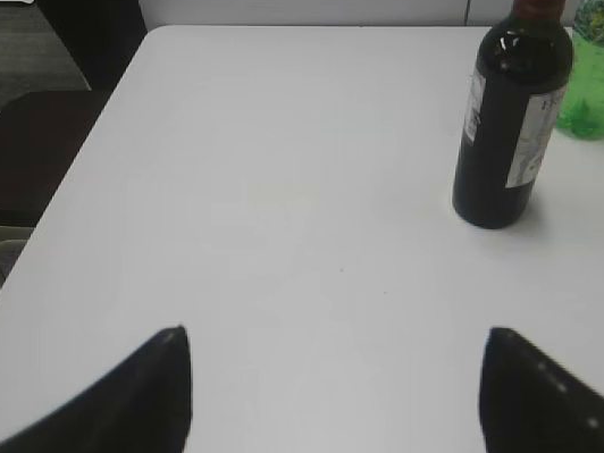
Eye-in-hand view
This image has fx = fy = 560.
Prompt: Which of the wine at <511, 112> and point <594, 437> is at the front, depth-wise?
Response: Point <594, 437>

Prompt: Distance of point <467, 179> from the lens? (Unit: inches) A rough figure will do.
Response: 16 in

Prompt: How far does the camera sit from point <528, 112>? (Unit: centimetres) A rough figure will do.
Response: 34 cm

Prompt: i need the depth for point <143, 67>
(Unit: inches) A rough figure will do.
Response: 24 in

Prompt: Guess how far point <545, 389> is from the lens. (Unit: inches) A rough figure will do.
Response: 4 in

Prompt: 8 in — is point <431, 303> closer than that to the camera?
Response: Nope

